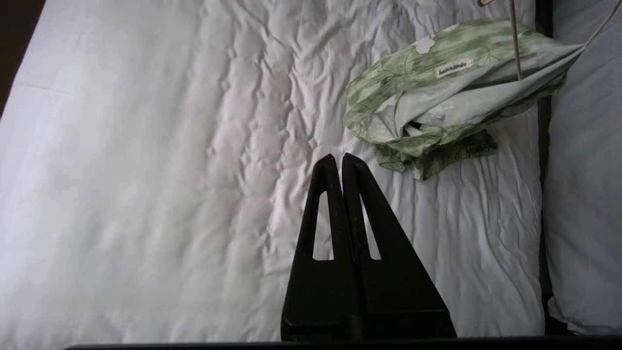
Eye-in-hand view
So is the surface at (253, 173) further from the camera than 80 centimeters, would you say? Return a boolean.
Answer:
false
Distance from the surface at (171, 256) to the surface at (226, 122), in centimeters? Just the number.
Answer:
24.5
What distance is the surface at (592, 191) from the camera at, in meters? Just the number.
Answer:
1.178
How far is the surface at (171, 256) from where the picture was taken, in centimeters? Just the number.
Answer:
49.2
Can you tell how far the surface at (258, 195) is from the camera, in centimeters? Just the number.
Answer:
56.6
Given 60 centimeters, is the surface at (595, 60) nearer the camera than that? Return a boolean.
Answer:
false
